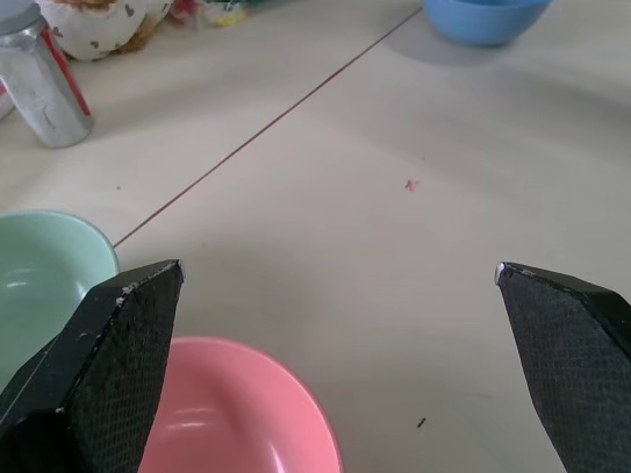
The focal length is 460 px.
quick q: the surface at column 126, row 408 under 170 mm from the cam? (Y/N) Y
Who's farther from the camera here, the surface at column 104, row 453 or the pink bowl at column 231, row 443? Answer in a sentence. Between the pink bowl at column 231, row 443 and the surface at column 104, row 453, the one that lies farther from the camera is the pink bowl at column 231, row 443.
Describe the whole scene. Two black textured gripper fingers reach in from the left and right over a pale, slightly marked surface with a thin dark red line across it. A pink bowl and a light green bowl are at the lower left, and a blue bowl is at the top right. A silvery cylinder with a red part and some patterned white items are at the upper left.
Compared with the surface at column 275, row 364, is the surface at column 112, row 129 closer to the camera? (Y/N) N
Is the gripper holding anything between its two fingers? No, nothing is between them.
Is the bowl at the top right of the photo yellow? It's blue, not yellow.
